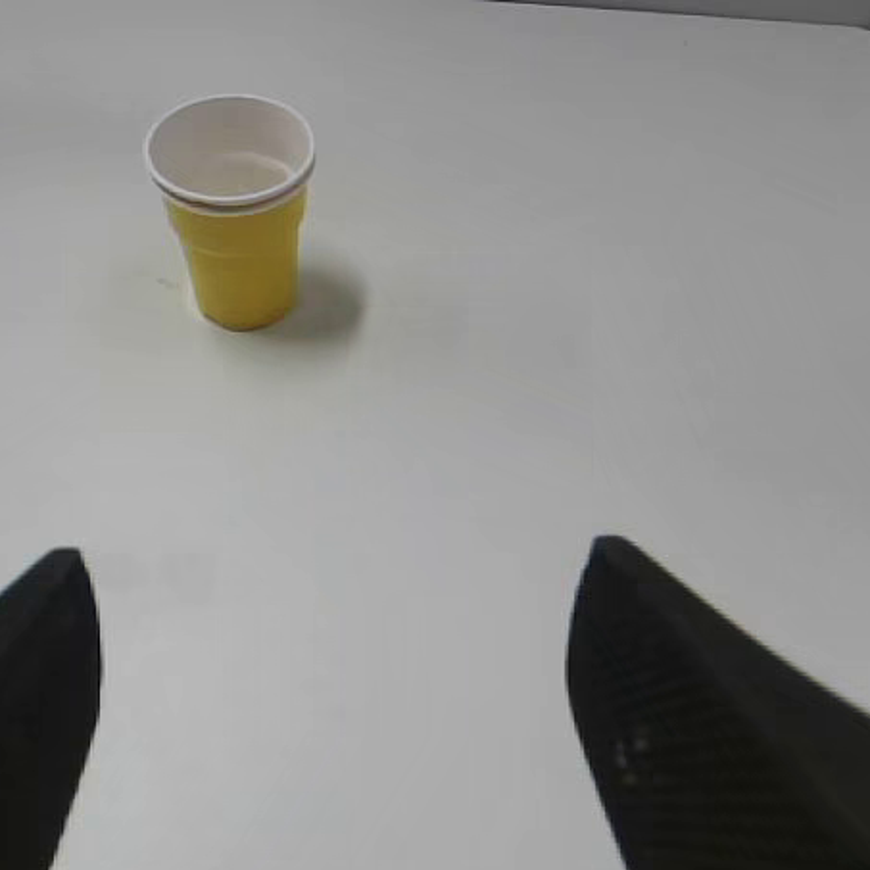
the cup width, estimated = 5.4 cm
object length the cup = 9.9 cm
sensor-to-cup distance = 41.6 cm
